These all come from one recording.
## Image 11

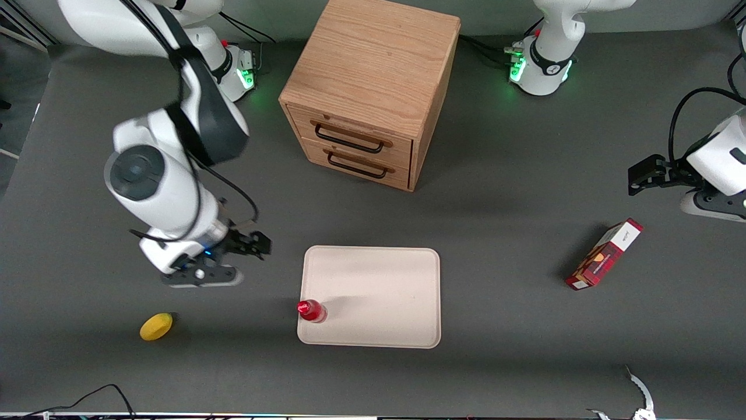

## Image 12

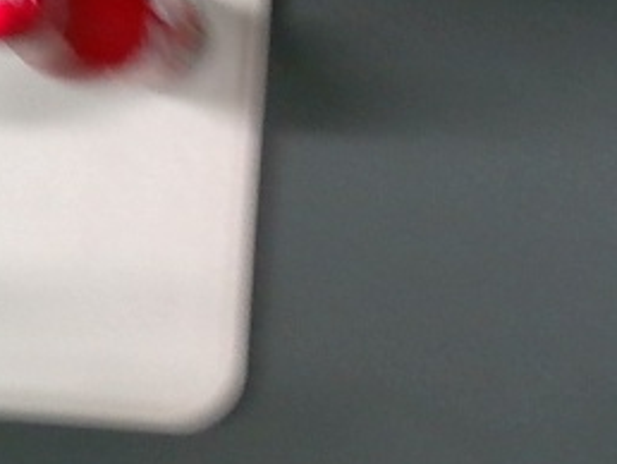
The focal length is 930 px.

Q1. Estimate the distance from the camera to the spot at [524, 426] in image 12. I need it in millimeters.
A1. 462 mm

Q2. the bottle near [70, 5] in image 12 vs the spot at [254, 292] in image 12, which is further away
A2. The spot at [254, 292] in image 12

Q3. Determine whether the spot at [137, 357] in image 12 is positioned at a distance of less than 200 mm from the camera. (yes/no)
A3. No

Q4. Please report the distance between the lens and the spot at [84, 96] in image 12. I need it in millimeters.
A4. 457 mm

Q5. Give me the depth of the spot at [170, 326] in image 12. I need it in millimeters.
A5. 467 mm

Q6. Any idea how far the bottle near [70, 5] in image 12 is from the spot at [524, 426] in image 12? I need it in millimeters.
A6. 297 mm

